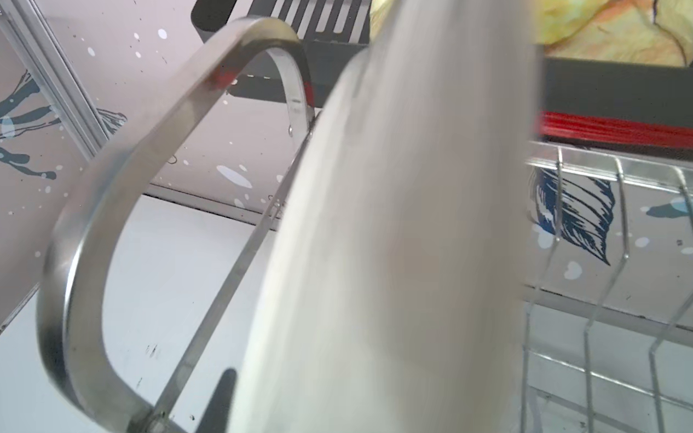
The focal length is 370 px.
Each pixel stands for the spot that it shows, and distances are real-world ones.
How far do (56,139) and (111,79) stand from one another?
15.3cm

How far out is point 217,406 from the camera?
7.9 cm

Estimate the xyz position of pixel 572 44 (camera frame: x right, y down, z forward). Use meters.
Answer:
(0.104, -0.077, 0.188)

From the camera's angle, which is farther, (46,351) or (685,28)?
(685,28)

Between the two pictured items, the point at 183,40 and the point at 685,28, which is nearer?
the point at 685,28

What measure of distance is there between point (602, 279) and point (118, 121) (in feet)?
2.397

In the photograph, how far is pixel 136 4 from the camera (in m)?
0.395

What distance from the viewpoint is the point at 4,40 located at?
424mm

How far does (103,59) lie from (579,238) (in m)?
0.666

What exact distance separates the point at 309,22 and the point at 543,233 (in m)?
0.381

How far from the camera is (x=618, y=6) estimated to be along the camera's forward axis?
0.188m

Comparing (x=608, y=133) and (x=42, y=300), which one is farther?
(x=608, y=133)

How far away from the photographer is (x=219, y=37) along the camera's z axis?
0.412 feet

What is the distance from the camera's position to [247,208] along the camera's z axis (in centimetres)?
63.0

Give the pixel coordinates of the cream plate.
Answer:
[381,278]

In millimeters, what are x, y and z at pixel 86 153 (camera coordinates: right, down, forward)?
(-472, -106, 592)

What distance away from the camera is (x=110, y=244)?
0.088m

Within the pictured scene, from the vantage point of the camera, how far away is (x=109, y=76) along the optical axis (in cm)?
49.3
